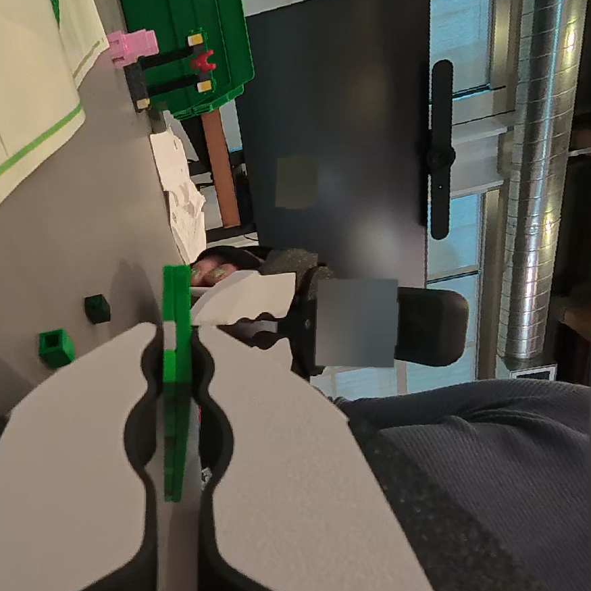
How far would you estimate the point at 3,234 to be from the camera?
149 millimetres

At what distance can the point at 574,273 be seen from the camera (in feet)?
15.339

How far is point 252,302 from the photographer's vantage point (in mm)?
301

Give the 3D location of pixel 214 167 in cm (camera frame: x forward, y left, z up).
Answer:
(96.6, 15.1, 21.5)

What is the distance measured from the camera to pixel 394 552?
0.239 ft

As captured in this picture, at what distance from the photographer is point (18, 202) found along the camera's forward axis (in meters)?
0.168

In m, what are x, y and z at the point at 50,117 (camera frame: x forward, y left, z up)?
(0.182, 0.085, 0.060)

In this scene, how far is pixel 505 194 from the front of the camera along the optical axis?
4.813 metres

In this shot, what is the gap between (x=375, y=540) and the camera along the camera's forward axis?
7.5cm

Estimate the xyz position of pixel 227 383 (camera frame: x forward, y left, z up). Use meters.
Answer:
(0.103, 0.014, -0.017)

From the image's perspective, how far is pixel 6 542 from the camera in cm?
6.3

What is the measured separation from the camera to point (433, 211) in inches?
130.49
